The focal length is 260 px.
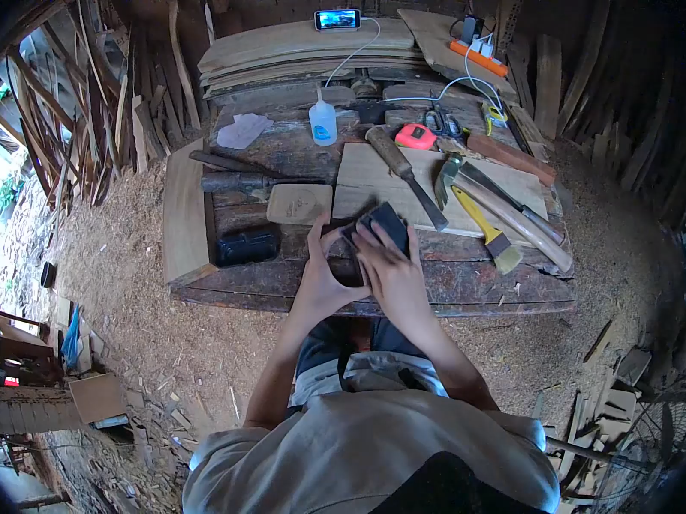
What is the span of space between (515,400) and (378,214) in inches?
55.67

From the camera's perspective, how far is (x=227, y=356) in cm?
118.9

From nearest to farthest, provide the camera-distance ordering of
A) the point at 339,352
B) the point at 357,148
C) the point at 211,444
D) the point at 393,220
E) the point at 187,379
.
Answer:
the point at 211,444
the point at 393,220
the point at 357,148
the point at 339,352
the point at 187,379

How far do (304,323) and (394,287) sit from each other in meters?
0.13

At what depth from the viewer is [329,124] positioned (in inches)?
17.40

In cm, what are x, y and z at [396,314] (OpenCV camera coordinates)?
(6.8, 7.3, 32.2)

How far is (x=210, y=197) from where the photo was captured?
0.45 m

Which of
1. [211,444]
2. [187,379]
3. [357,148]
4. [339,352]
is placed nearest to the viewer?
[211,444]

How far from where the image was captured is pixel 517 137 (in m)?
0.50

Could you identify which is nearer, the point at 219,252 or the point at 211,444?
the point at 211,444

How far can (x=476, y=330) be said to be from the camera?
1.20 metres

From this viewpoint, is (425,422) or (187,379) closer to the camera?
(425,422)

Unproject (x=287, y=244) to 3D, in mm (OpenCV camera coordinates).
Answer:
(-89, -21, 422)

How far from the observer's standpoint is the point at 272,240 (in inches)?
16.54

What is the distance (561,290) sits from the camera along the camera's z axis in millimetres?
382

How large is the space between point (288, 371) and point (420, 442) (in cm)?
22.5

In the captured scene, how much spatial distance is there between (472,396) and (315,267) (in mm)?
331

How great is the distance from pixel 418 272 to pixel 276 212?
0.766 feet

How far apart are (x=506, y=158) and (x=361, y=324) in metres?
0.55

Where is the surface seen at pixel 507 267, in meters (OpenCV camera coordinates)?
(0.272, 0.016, 0.373)

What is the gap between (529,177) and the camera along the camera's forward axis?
0.44 m

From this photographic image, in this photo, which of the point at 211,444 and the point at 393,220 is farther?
the point at 393,220

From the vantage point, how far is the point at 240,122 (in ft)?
1.59
